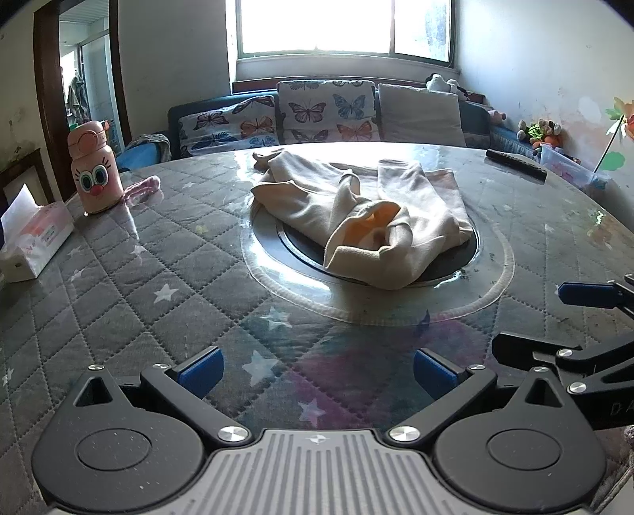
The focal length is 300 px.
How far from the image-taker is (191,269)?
0.845ft

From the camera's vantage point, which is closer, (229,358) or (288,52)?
(229,358)

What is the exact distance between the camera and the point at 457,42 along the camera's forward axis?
6.432 feet

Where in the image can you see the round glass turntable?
(491, 254)

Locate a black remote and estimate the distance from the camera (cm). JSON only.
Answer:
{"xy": [515, 164], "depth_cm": 54.5}

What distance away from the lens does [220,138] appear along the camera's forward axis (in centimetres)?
149.0

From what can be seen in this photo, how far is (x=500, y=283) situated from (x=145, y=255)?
35.7 centimetres

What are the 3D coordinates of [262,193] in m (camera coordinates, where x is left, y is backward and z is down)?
(0.069, -0.337, -0.102)

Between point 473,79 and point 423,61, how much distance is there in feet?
1.67

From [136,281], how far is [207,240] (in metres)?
0.09

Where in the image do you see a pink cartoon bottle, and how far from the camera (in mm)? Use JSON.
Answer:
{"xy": [95, 174], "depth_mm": 338}

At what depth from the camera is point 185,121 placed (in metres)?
1.49

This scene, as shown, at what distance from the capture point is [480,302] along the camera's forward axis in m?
0.22

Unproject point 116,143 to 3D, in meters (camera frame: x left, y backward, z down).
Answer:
(2.521, -2.716, -1.669)

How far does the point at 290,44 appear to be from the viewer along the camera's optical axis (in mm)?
1985

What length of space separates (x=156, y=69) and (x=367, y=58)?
68.41 inches

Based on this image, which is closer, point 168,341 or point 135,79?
point 168,341

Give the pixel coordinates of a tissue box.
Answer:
(36, 242)

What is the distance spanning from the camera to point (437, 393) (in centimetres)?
10.3

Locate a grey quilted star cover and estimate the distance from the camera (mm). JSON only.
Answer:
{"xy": [119, 277], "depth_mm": 250}

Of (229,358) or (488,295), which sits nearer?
(229,358)

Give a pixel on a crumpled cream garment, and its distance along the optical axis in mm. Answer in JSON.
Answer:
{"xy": [369, 222], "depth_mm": 240}

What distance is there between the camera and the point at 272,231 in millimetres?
305
